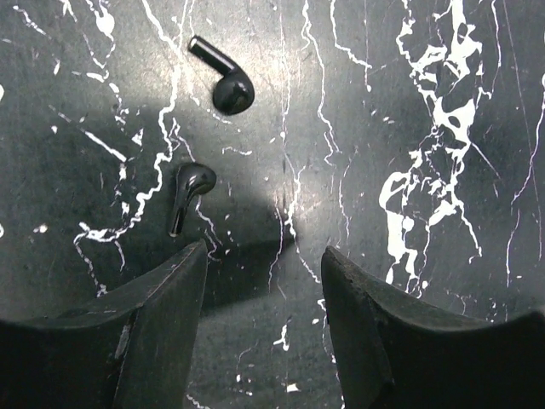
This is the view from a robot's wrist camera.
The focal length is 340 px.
In this image, how far are the gripper's fingertips from the small glossy black earbud near (233, 94)? [centimeters] Number only.
7
